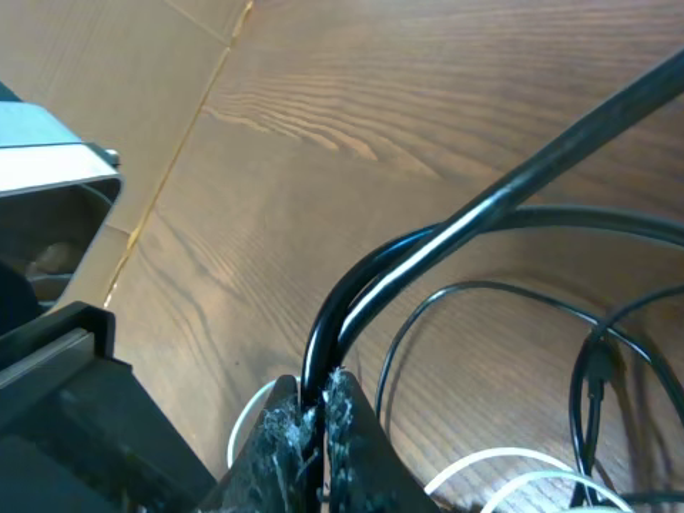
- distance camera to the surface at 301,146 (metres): 0.510
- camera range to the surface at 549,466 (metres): 0.236
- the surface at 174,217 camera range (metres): 0.710
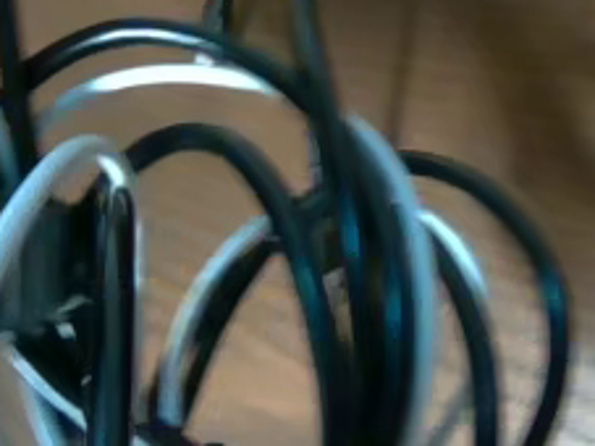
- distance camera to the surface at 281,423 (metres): 0.266
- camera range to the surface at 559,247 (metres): 0.198
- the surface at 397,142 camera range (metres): 0.237
